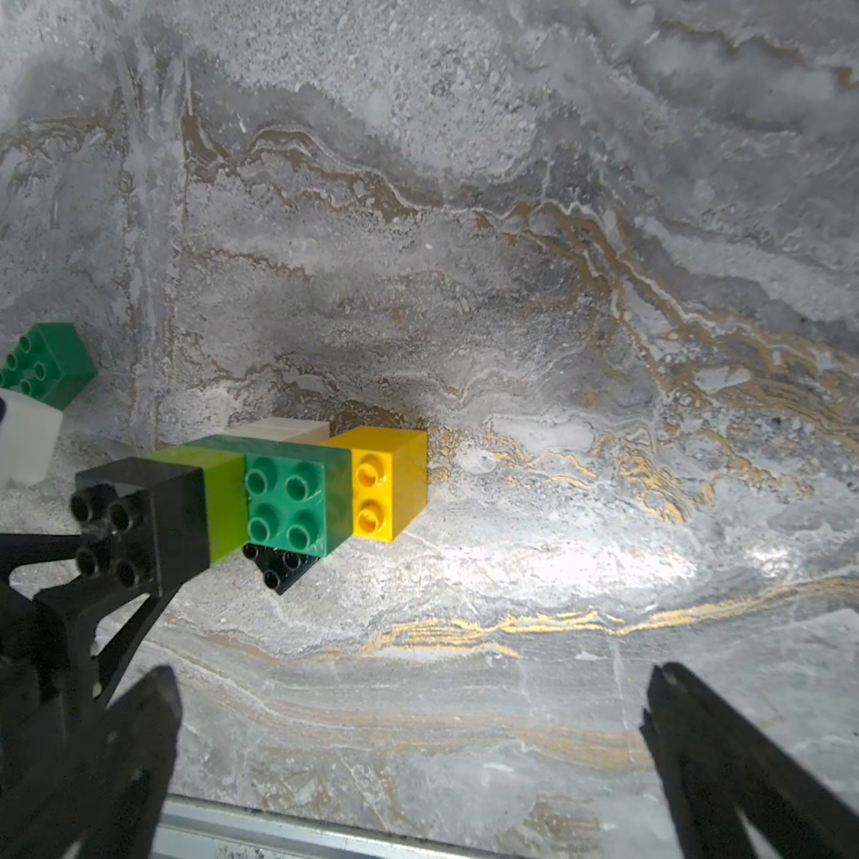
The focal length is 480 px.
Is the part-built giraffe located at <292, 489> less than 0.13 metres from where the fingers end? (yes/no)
yes
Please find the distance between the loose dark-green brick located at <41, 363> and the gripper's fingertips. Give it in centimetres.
I'd put it at 26.6 centimetres.
